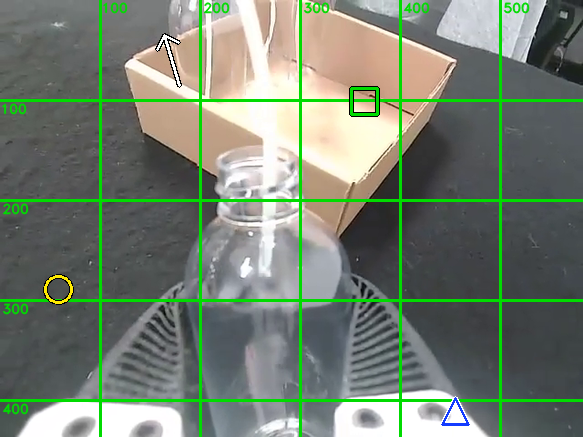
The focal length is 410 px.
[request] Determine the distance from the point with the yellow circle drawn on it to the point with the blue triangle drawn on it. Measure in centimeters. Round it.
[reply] Around 19 cm, point to point.
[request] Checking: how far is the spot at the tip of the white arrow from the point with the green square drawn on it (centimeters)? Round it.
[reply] roughly 18 cm
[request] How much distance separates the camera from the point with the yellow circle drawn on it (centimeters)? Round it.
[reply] The point with the yellow circle drawn on it sits about 20 cm away.
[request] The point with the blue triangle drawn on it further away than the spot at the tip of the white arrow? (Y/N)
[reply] N
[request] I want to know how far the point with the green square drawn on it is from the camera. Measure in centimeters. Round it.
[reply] That's 32 cm.
